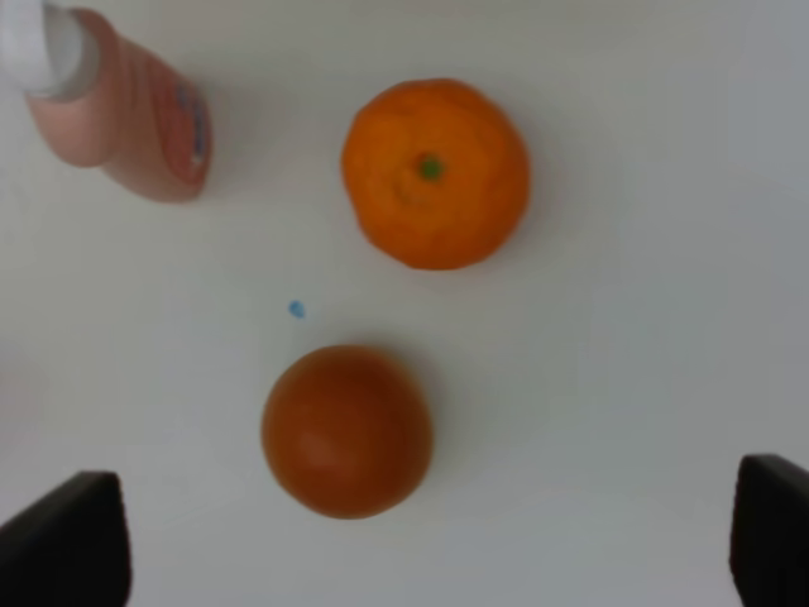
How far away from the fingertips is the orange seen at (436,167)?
0.177 m
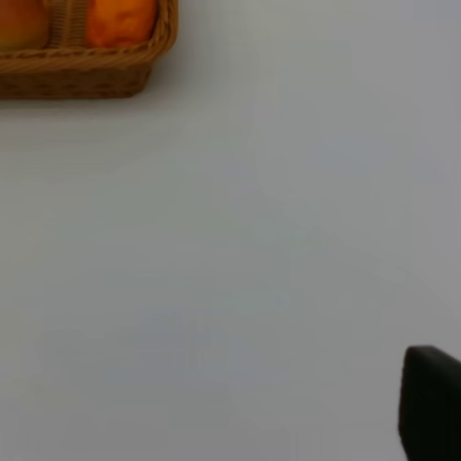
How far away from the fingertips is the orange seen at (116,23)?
0.379 m
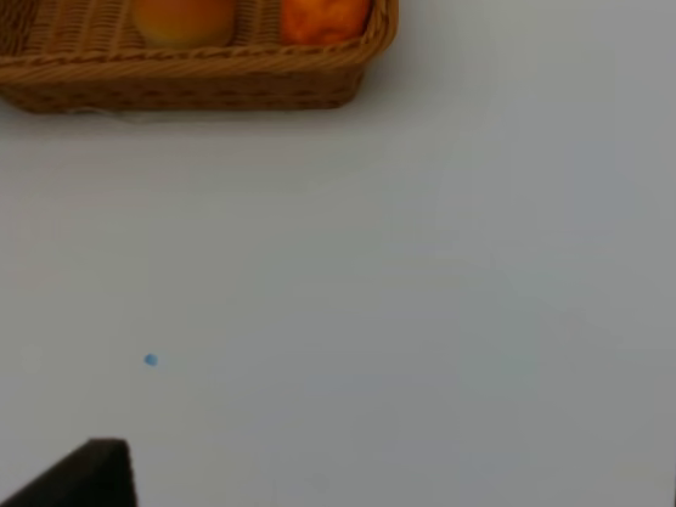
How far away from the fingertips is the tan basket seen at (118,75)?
0.377 m
